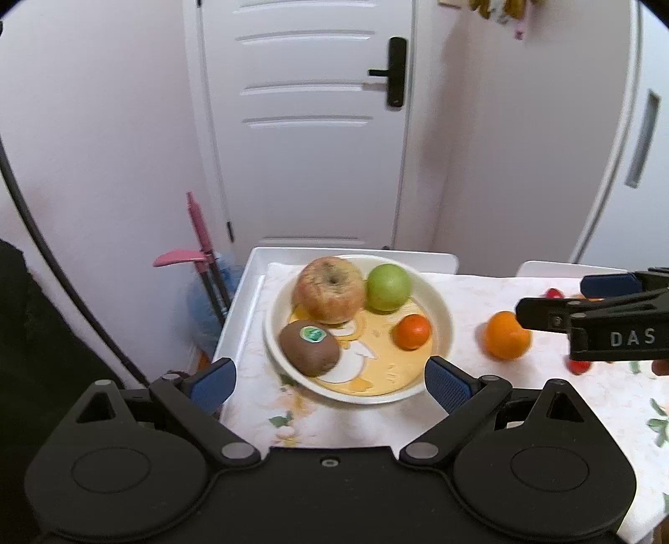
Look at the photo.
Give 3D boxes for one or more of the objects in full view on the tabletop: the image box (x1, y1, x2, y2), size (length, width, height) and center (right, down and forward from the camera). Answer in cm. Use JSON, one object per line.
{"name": "orange fruit", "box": [392, 314, 431, 350], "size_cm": [3.4, 3.0, 3.2], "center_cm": [7.9, 6.5, 30.8]}

